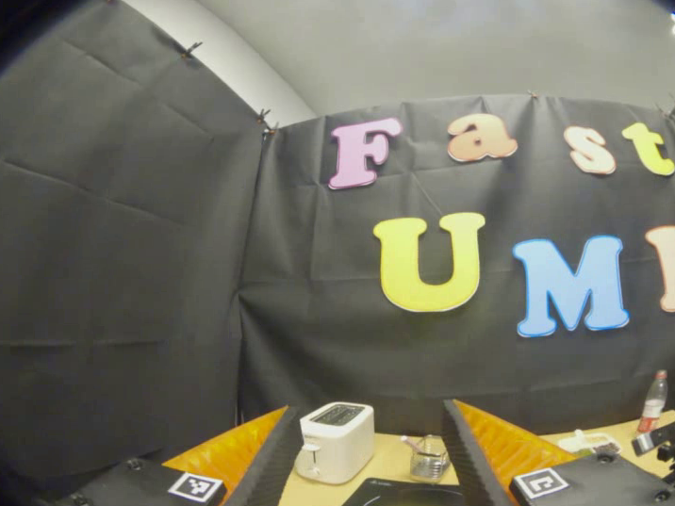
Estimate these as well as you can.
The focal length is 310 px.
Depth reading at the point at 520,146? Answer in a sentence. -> The z-distance from the camera to the point at 520,146 is 89.1 cm.
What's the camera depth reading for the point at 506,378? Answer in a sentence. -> Measured from the camera, the point at 506,378 is 70.3 cm away.
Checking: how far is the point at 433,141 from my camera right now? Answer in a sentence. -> Seen from the camera, the point at 433,141 lies at a depth of 105.4 cm.
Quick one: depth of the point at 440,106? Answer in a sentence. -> In camera coordinates, the point at 440,106 has a depth of 109.4 cm.
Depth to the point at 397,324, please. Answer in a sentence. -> The point at 397,324 is at a depth of 89.3 cm.
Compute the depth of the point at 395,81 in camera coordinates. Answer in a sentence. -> The point at 395,81 lies at roughly 213.5 cm from the camera.
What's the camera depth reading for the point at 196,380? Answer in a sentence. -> The point at 196,380 lies at roughly 81.2 cm from the camera.
